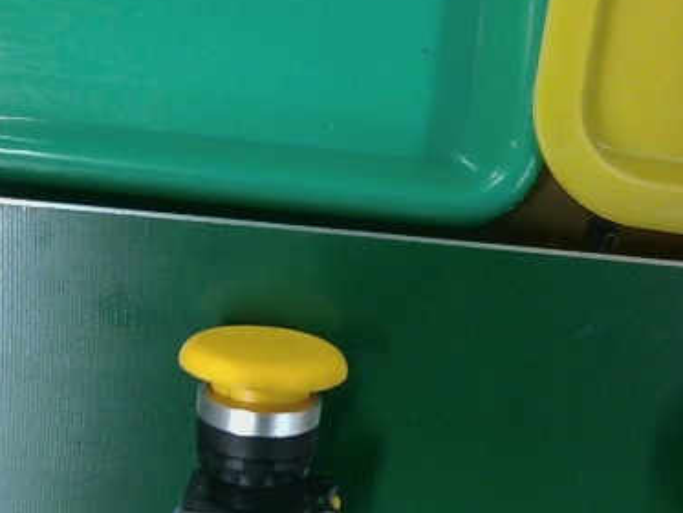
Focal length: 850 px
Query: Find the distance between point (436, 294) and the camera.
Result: 0.216 m
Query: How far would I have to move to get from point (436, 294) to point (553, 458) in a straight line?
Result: 0.053 m
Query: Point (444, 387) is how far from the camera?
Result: 0.217 m
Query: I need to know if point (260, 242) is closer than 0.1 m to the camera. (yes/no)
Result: No
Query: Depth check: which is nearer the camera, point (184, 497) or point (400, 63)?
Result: Point (184, 497)
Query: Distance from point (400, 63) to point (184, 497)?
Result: 0.156 m
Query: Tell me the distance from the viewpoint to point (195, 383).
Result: 0.214 m
